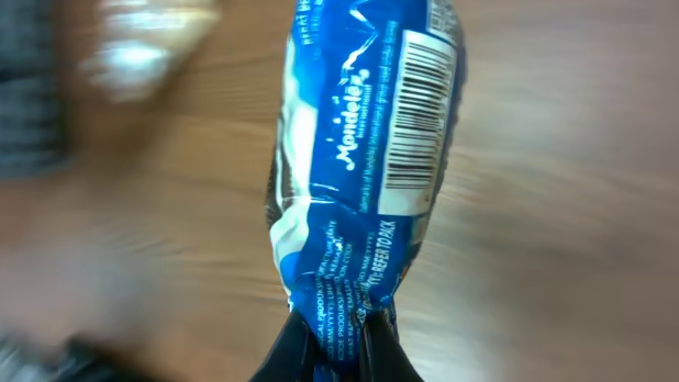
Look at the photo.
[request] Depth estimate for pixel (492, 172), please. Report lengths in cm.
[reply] 31.5 cm, roughly.
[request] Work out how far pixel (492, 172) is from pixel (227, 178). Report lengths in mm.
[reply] The distance is about 298 mm.
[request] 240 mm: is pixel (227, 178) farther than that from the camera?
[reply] Yes.
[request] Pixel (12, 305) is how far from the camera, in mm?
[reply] 667 mm, roughly.
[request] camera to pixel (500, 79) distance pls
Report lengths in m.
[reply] Close to 0.308 m.
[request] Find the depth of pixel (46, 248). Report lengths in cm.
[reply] It's roughly 61.0 cm from the lens.
